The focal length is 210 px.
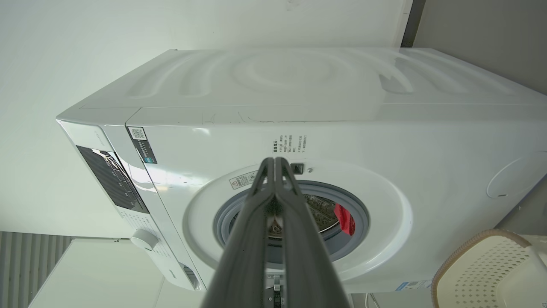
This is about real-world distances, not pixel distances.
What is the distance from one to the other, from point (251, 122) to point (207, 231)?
307mm

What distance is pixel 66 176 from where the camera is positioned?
116.0 centimetres

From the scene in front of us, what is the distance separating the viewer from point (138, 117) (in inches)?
11.71

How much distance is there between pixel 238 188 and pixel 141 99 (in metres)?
0.220

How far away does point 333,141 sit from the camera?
300mm

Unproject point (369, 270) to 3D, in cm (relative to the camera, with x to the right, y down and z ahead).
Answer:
(25.5, 31.2, 54.7)

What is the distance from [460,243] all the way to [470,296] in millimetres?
121

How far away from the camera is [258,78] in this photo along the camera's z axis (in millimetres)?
434

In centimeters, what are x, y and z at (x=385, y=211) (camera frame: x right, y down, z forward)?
(23.3, 12.3, 43.1)

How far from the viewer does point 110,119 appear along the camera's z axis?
297 mm

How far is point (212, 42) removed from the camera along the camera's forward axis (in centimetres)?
78.9

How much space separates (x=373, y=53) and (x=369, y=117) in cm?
47.3

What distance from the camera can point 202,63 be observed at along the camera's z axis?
1.775 feet

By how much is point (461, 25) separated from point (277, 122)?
0.658 meters

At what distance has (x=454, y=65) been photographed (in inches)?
20.63

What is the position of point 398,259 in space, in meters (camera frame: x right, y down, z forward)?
(0.315, 0.269, 0.516)

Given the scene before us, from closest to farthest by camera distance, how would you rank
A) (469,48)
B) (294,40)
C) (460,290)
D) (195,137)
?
(195,137)
(460,290)
(469,48)
(294,40)

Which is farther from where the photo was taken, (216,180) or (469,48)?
(469,48)

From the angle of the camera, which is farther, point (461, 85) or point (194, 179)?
point (461, 85)

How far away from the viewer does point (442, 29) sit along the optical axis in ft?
2.051

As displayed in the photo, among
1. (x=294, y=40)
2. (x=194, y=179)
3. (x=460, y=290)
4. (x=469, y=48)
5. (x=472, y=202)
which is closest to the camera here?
(x=194, y=179)

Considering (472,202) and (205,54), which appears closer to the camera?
(472,202)

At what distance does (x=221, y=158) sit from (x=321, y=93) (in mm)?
200
